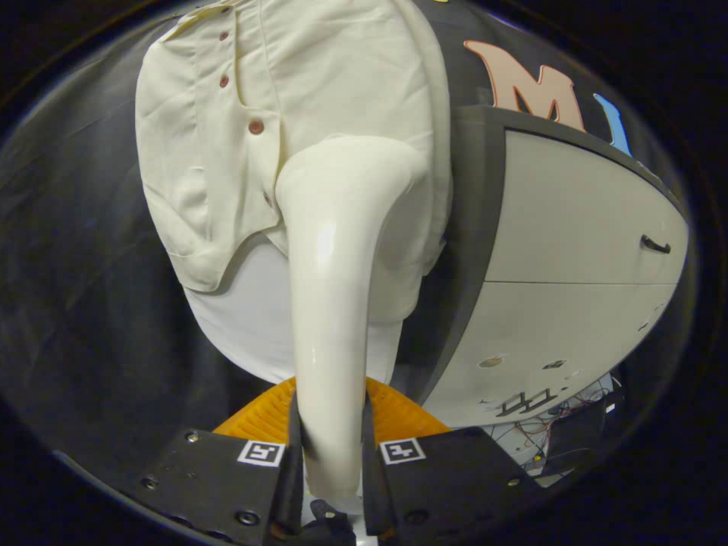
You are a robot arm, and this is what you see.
Q1. How far off is the shirt at x=299, y=98 from point x=485, y=308, in centimetres? Just the number.
A1. 26.3

Q2. How far from the camera would you say point x=422, y=128 is, in centimetres? Just the number.
A2. 13.4

Q3. Please report the distance between the lens and the white form at x=246, y=326. Measure in centimetres. Just the number.
A3. 30.3

Q4. Need to know the nearer one: the shirt at x=299, y=98 or point x=446, y=304.
A4. shirt at x=299, y=98

Q5. In this photo, does point x=155, y=158 lie less than 40 cm from the point the shot was taken from? Answer yes or no.
A5. yes

Q6. How far into the scene is point x=462, y=260, counting from the camera, in centimetres? Just the number.
A6. 20.0

